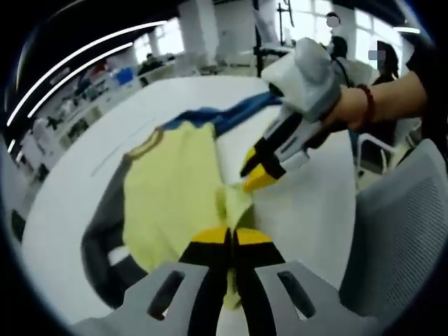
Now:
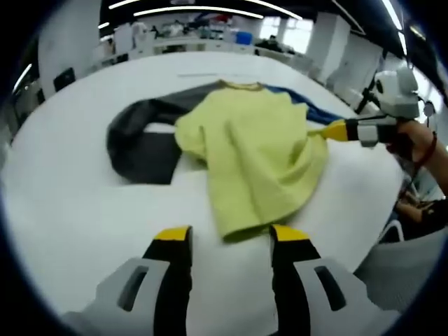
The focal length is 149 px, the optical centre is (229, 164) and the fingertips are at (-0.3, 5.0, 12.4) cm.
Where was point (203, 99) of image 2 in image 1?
[124, 194]
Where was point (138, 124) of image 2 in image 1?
[103, 263]
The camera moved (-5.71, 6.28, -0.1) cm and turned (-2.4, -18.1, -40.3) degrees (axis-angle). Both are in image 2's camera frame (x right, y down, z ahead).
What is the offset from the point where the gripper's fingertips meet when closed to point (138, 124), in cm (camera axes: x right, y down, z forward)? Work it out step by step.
Match in image 1: (103, 263)
Lens distortion: too large to triangulate
Depth ≈ 19.4 cm
Right of the camera ≈ -14.0 cm
Down from the camera ≈ -6.2 cm
Offset = (right, down, depth) - fingertips = (-14.0, -6.2, 19.4) - (-0.3, 5.0, 12.4) = (-13.7, -11.2, 7.0) cm
Would closing now pinch that exact spot? no
